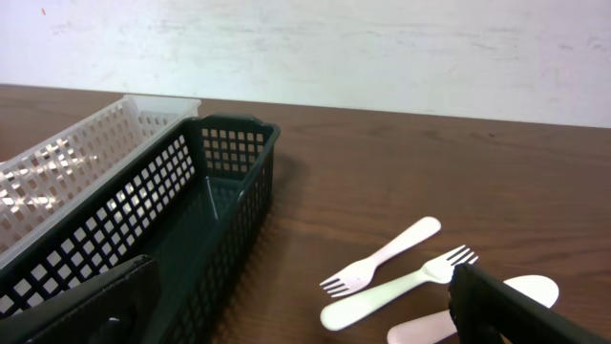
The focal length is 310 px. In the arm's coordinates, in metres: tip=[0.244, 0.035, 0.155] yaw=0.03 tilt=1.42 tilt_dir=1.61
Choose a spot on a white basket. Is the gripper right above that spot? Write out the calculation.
White basket: at (53, 175)
Where the gripper would land: below the image
Gap right in the image: about -0.288 m
Gap up in the image: about 0.221 m
Image right, in the arm's axes = (cos(yaw), sin(yaw)) = (cos(0.03), sin(0.03)) = (1.000, 0.030)
Image up, in the arm's axes = (-sin(yaw), cos(yaw)) = (-0.030, 1.000)
Move = gap right * image right + gap up * image up = -0.288 * (1.000, 0.030) + 0.221 * (-0.030, 1.000) = (-0.295, 0.212) m
Goal = tip + move = (0.244, 0.035) + (-0.295, 0.212) = (-0.051, 0.247) m
Length of the move = sqrt((-0.295)^2 + 0.212^2) = 0.363 m
Lined up (within 0.02 m)? 0.363 >= 0.02, so no
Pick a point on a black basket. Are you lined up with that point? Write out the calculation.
Black basket: at (177, 210)
Where the gripper would land: below the image
Gap right in the image: about -0.161 m
Gap up in the image: about 0.217 m
Image right, in the arm's axes = (cos(yaw), sin(yaw)) = (cos(0.03), sin(0.03)) = (1.000, 0.030)
Image up, in the arm's axes = (-sin(yaw), cos(yaw)) = (-0.030, 1.000)
Move = gap right * image right + gap up * image up = -0.161 * (1.000, 0.030) + 0.217 * (-0.030, 1.000) = (-0.168, 0.212) m
Goal = tip + move = (0.244, 0.035) + (-0.168, 0.212) = (0.076, 0.247) m
Length of the move = sqrt((-0.168)^2 + 0.212^2) = 0.270 m
Lined up (within 0.02 m)? 0.270 >= 0.02, so no
